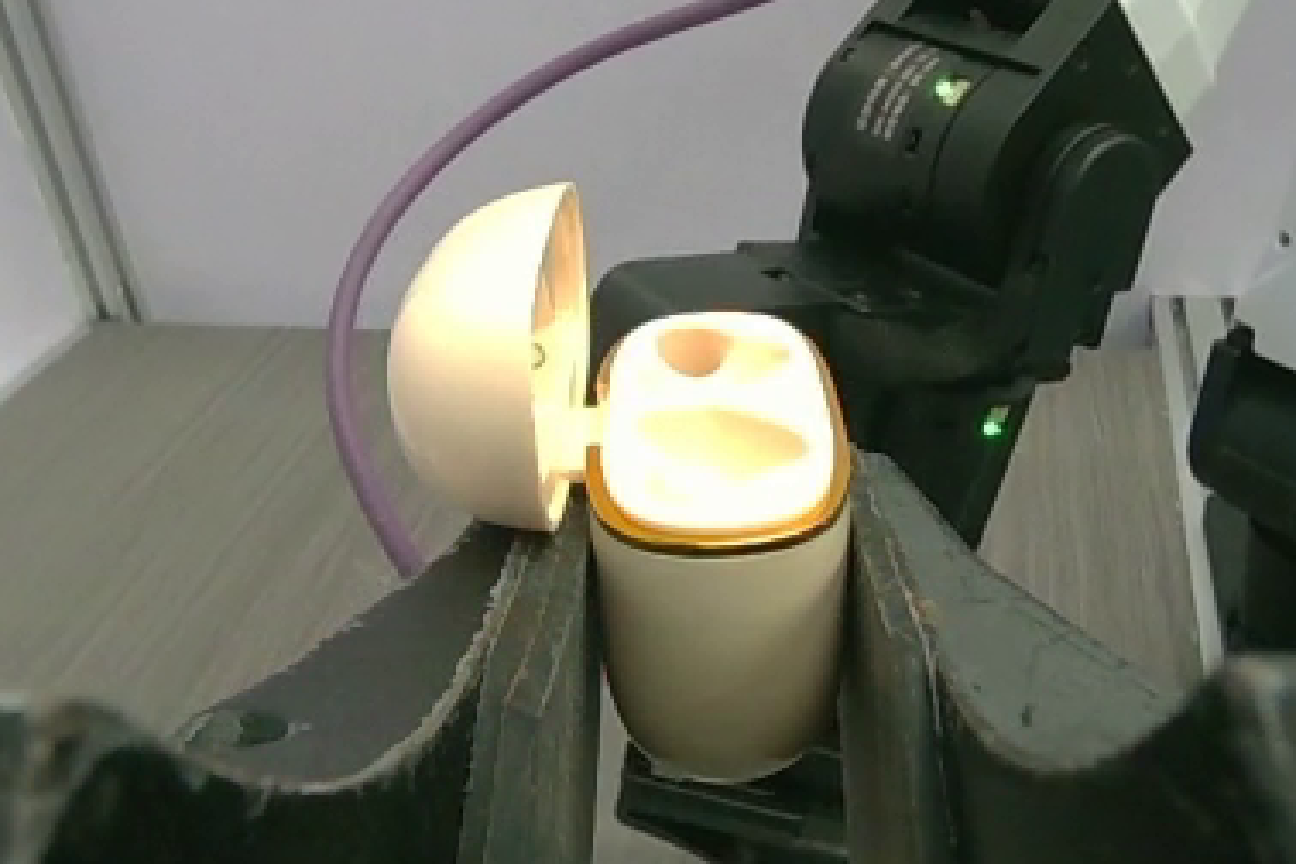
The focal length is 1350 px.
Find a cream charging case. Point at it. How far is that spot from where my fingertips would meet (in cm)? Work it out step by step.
Where the fingertips would meet: pixel (720, 474), depth ≈ 14.9 cm
Cream charging case: pixel (704, 447), depth ≈ 11.8 cm
Ahead = object depth - fingertip depth = 11.8 - 14.9 = -3.1 cm
Right of the fingertips ≈ -0.1 cm
Down from the fingertips ≈ -0.6 cm
Distance = √(ahead² + right² + down²) = √((-3.1)² + (-0.1)² + (-0.6)²) = 3.2 cm
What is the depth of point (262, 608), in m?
0.640
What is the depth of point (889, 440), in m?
0.314
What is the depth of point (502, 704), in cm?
8.0
